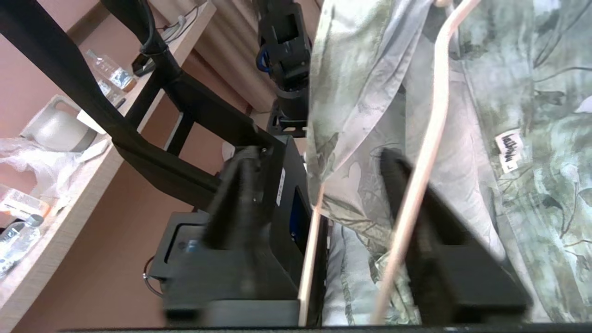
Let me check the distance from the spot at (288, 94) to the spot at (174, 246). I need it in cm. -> Around 35.3 cm, point to point.
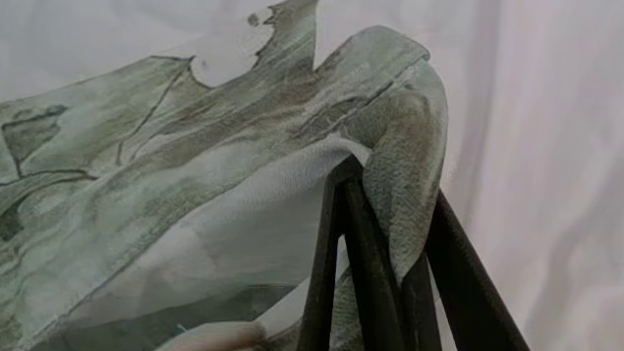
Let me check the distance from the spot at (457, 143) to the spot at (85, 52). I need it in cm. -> Around 24.9 cm, point to point.
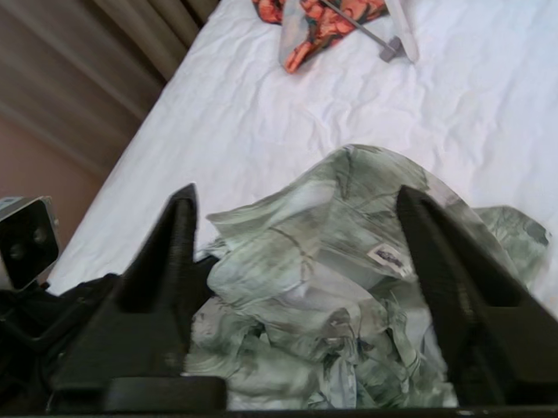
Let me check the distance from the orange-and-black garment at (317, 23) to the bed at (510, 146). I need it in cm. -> Around 54.2 cm, point to point.
